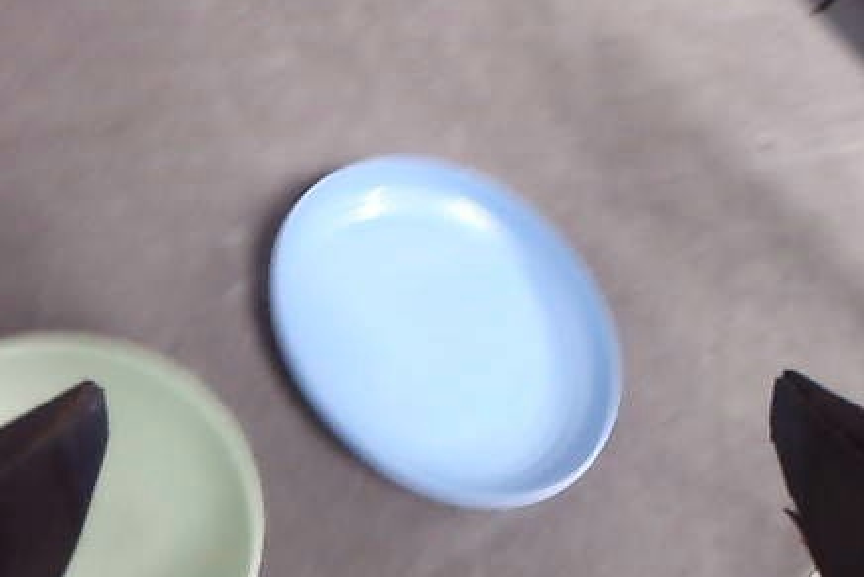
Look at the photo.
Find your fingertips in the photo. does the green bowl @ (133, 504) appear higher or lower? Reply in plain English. The green bowl @ (133, 504) is lower in the photo.
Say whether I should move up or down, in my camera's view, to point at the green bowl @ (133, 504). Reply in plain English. Needs to go down.
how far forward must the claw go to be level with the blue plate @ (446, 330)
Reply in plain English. Something like 32.3 centimeters.
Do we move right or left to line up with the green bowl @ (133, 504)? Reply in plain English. I'm going with left.
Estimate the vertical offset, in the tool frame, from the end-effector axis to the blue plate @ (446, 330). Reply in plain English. Shift 17.3 centimeters down.
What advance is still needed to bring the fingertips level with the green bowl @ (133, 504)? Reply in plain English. 18.8 centimeters from the fingertips.
